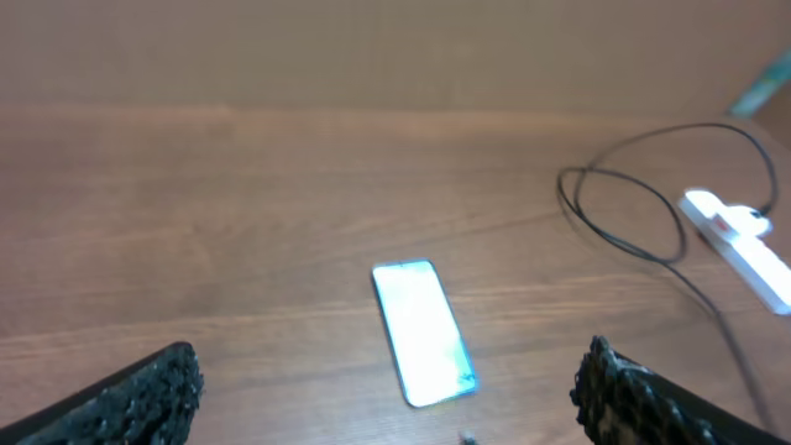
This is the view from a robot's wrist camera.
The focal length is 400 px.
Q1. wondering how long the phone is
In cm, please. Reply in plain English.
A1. That's around 15.9cm.

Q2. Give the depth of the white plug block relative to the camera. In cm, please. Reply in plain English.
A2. Looks like 56.5cm.

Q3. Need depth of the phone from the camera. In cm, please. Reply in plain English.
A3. The camera is 42.3cm from the phone.

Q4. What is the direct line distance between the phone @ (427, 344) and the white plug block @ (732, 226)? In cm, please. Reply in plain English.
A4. roughly 48.3cm

